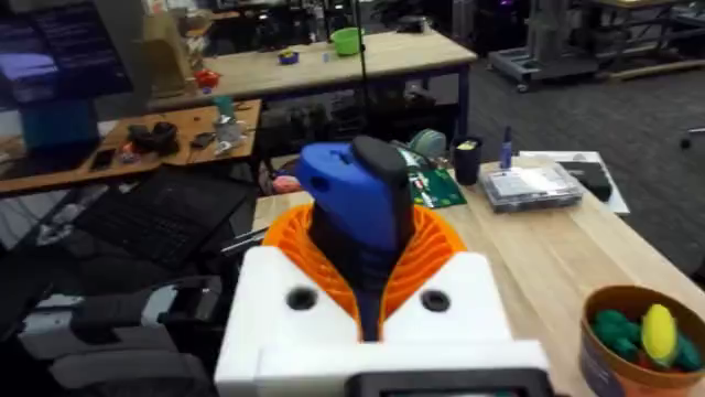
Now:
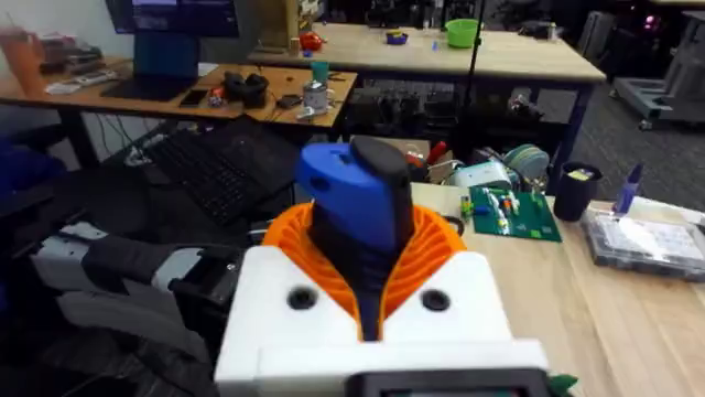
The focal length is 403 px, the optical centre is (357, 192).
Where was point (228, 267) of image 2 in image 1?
[204, 291]
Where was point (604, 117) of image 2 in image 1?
[488, 88]
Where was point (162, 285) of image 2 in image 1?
[152, 321]
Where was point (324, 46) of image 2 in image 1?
[221, 80]
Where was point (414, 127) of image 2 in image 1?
[327, 136]
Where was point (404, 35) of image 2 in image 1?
[295, 54]
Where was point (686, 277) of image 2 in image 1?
[560, 204]
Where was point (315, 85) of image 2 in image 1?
[224, 119]
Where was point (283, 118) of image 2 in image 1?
[202, 157]
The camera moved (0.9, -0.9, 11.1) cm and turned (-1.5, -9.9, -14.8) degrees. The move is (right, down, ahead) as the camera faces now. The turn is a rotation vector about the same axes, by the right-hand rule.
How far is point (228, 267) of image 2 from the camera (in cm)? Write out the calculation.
In image 1: (204, 291)
Lens distortion: small
With the camera's turn undone = (204, 291) rotated by (1.5, 9.9, 14.8) degrees = (262, 244)
Parallax in x = 262 - 228 = 34 px
Pixels from centre = 262 - 357 = -95 px
Depth = (focal length * move right - pixels from centre * move ahead) / parallax = (403 * 0.9 - (-95) * 11.1) / 34 = (362.7 - (-1054.5)) / 34 = 1417.2 / 34 = 41.7 cm
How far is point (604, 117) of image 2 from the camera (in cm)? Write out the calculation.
In image 1: (488, 88)
Lens distortion: small
With the camera's turn undone = (488, 88) rotated by (1.5, 9.9, 14.8) degrees = (597, 118)
Parallax in x = 597 - 604 = -7 px, too small to triangulate
Depth by eye ~ 345.9 cm
